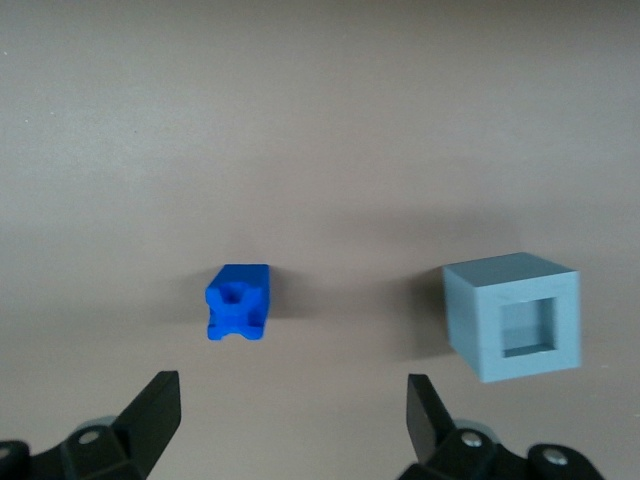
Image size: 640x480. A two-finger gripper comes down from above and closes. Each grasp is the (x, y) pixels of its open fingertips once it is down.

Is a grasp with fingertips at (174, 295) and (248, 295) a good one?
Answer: No

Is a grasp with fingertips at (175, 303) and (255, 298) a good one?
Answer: No

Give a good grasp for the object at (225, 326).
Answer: [[198, 305], [277, 304]]

